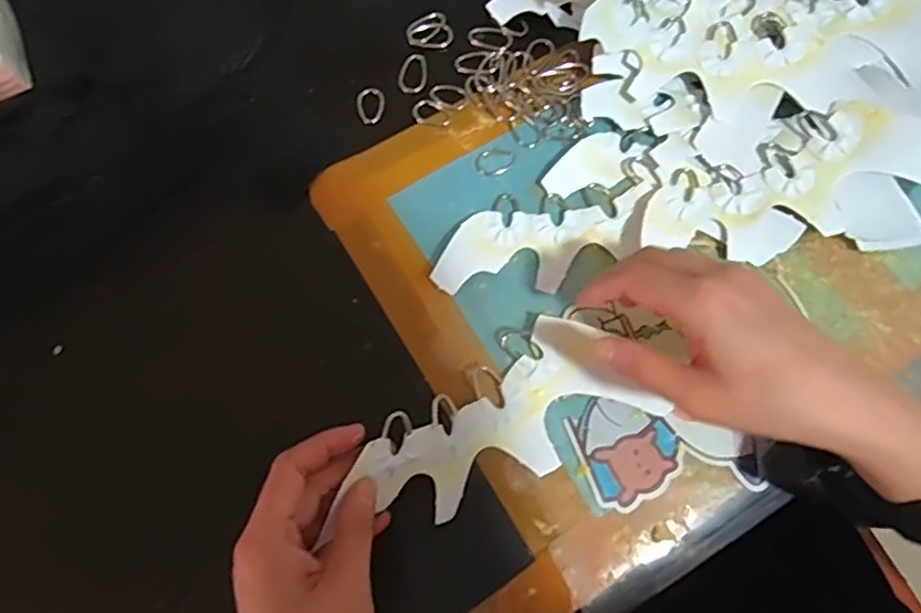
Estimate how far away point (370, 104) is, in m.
0.476
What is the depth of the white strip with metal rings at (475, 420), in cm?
37.8
